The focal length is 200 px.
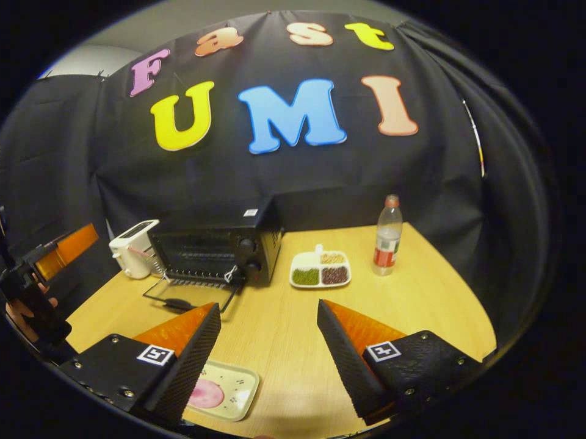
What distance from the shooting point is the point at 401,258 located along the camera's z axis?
514 millimetres

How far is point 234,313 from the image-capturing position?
376 millimetres

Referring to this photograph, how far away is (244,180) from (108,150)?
0.756m

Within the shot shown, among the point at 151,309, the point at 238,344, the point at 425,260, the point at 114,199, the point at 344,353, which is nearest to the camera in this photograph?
the point at 344,353

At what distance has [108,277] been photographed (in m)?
0.671

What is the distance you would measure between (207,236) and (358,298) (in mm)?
382

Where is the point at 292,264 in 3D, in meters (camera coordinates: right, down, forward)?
(-0.001, 0.144, 0.537)

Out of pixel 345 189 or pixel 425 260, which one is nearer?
pixel 425 260

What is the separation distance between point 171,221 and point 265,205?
0.299m

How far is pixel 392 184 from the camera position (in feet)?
2.106

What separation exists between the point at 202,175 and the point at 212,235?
0.356 meters

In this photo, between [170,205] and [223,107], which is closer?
[223,107]

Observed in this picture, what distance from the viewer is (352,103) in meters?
0.546

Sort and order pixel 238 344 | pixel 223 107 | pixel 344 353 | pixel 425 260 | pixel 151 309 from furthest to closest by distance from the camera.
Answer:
pixel 223 107 → pixel 425 260 → pixel 151 309 → pixel 238 344 → pixel 344 353

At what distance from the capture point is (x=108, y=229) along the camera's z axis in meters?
0.659

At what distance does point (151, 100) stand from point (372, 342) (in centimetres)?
103.8

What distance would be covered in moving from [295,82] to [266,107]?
15.8cm

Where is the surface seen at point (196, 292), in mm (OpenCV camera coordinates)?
(-237, 210, 420)

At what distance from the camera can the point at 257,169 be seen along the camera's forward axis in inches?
25.30

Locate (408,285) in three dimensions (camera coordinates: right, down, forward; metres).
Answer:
(0.293, 0.178, 0.400)

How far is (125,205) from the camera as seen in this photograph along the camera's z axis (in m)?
0.682

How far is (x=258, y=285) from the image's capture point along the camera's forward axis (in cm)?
47.5

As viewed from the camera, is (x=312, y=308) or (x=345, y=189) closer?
(x=312, y=308)
